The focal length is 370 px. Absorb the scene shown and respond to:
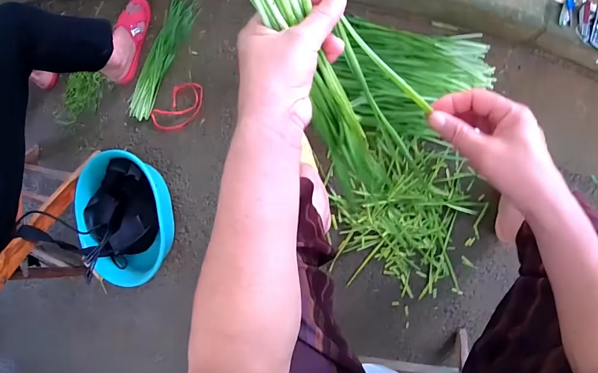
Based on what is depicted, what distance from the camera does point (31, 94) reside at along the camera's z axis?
40.28 inches

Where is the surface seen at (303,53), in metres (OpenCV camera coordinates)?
(0.001, -0.095, 0.255)

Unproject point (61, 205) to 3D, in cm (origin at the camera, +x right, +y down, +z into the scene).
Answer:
(-62.2, 4.7, 81.5)

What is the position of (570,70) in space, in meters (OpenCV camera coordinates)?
(0.625, -0.283, 0.669)

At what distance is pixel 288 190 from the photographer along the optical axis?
28.0 cm

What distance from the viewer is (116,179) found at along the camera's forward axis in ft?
2.732

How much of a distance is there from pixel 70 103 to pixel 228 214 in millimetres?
998

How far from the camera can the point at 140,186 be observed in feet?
2.715

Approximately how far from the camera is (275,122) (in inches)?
9.97

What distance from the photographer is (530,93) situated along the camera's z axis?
0.687 meters

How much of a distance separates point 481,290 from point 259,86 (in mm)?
722

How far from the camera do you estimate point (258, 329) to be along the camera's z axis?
0.269 m

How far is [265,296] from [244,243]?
44 mm

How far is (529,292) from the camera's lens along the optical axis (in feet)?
1.272

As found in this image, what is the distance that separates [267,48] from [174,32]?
75.5 centimetres

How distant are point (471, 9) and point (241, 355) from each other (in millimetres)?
707

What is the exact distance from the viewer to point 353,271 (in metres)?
0.792

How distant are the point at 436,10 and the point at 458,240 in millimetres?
496
